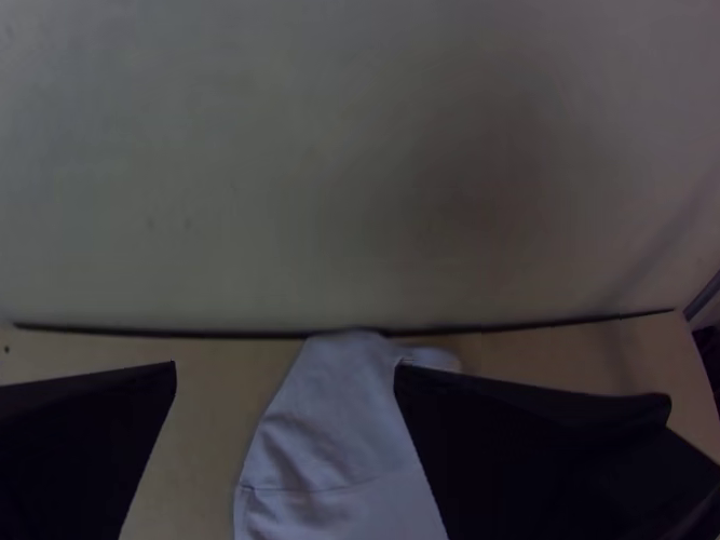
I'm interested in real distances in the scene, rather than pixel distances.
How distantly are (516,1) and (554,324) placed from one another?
0.453m

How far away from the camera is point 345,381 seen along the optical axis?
367 millimetres

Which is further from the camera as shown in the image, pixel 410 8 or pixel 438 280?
pixel 438 280

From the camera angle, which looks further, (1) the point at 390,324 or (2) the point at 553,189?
(1) the point at 390,324

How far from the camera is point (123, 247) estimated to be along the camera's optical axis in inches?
10.19

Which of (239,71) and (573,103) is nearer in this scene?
(239,71)

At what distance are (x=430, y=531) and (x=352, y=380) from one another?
0.578 ft

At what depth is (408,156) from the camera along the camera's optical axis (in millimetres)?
255

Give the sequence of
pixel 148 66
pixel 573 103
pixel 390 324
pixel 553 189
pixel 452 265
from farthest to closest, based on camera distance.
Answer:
1. pixel 390 324
2. pixel 452 265
3. pixel 553 189
4. pixel 573 103
5. pixel 148 66

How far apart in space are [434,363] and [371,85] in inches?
11.93

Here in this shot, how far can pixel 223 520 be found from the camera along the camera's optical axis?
0.240 meters

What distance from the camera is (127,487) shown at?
2.42 inches

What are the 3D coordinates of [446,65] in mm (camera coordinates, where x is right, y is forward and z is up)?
(60, 206, 127)

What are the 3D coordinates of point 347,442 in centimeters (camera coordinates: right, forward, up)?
(-0.7, 32.4, -16.1)

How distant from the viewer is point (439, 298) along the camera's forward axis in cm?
39.4

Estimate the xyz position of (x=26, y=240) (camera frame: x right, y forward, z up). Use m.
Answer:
(-0.278, 0.221, 0.028)

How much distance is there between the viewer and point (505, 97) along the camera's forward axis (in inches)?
9.05

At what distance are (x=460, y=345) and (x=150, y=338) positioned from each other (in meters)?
0.347

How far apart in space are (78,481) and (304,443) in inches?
11.46

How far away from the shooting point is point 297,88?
0.660ft

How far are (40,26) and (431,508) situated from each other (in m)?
0.477

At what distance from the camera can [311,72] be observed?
196 mm

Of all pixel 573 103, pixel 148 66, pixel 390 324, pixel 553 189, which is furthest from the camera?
pixel 390 324
